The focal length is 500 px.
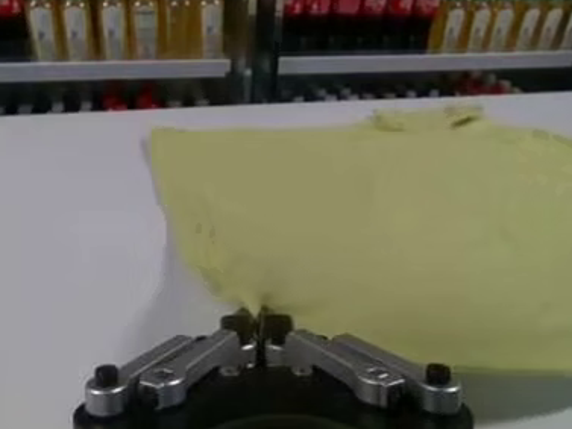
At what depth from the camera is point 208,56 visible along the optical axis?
1.119 metres

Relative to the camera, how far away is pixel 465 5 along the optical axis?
128.6 centimetres

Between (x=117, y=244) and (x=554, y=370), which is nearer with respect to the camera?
(x=554, y=370)

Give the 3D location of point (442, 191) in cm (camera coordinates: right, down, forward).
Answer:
(14.6, -2.2, 49.5)

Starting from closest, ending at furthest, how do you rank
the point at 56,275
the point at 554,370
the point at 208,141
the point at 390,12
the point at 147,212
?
the point at 554,370
the point at 56,275
the point at 147,212
the point at 208,141
the point at 390,12

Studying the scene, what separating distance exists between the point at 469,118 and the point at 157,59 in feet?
2.288

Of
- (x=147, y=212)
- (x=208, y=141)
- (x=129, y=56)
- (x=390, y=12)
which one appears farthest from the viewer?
(x=390, y=12)

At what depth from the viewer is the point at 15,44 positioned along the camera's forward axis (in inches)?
38.66

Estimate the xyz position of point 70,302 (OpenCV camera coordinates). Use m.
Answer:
(-0.145, 0.059, 0.324)

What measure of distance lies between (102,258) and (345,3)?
39.78 inches

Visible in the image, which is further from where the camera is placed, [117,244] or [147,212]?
[147,212]

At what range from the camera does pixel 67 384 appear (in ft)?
0.887

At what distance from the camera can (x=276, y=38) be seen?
3.473 ft

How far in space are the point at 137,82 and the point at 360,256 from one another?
999mm

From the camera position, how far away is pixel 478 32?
52.49 inches

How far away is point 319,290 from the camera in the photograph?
33.7 cm

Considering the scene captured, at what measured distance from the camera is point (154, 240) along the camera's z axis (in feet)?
1.296

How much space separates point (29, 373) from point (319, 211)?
0.258 meters

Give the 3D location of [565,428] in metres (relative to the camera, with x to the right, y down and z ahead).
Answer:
(0.149, 0.115, 0.292)

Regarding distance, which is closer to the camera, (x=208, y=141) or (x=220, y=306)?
(x=220, y=306)

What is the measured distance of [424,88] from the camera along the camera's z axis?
154.3 cm

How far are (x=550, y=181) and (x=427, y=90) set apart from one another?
41.61 inches

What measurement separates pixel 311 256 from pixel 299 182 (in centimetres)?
12.8
